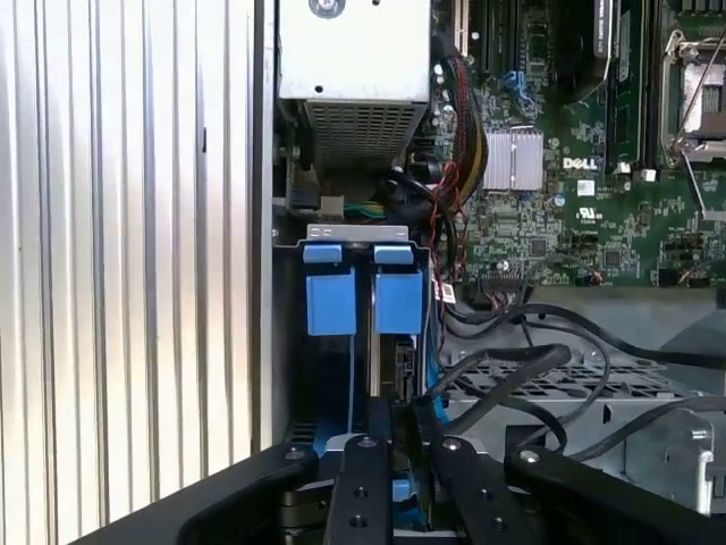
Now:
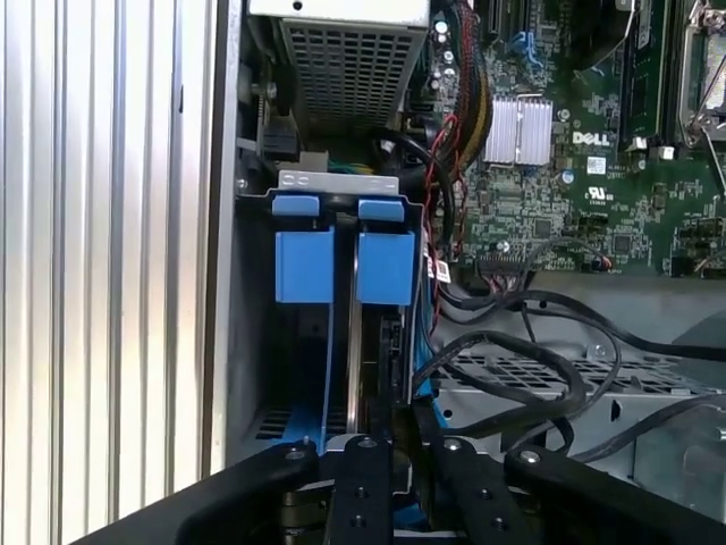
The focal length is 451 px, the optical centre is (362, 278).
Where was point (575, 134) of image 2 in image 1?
[565, 160]
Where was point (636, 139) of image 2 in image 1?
[621, 164]
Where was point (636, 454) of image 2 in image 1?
[627, 453]
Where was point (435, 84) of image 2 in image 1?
[435, 121]
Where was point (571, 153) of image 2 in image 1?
[562, 178]
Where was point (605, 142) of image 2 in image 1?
[593, 166]
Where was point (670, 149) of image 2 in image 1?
[652, 171]
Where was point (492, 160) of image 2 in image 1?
[490, 187]
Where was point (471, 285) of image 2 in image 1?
[475, 300]
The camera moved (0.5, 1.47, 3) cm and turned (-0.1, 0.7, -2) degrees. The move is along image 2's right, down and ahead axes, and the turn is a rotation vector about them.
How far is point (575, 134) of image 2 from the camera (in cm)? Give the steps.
Same point in image 1: (565, 160)
Lens distortion: small
With the camera's turn undone = (565, 160) rotated by (0.1, -0.7, 2) degrees = (562, 167)
Parallax in y = 167 − 134 = 33 px
Pixels from centre = 167 − 278 = -111 px
Depth = (focal length × move down − pixels from centre × move ahead) ÷ parallax = (451 × 1.47 − (-111) × 3) ÷ 33 = (662.97 − (-333)) ÷ 33 = 995.97 ÷ 33 = 30.2 cm
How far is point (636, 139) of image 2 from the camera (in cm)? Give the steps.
Same point in image 1: (621, 164)
Lens distortion: small
With the camera's turn undone = (621, 164) rotated by (0.1, -0.7, 2) degrees = (618, 173)
Parallax in y = 173 − 139 = 34 px
Pixels from centre = 173 − 278 = -105 px
Depth = (focal length × move down − pixels from centre × move ahead) ÷ parallax = (451 × 1.47 − (-105) × 3) ÷ 34 = (662.97 − (-315)) ÷ 34 = 977.97 ÷ 34 = 28.8 cm
